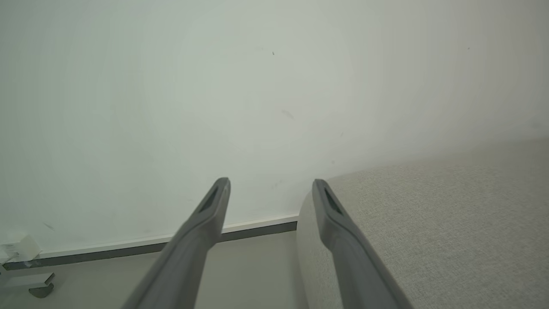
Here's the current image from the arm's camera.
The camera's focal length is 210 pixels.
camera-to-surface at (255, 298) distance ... 58 cm.
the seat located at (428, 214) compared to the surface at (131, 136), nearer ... The seat located at (428, 214).
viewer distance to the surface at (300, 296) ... 57 cm.
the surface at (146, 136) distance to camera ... 60 cm.
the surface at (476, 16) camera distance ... 51 cm.
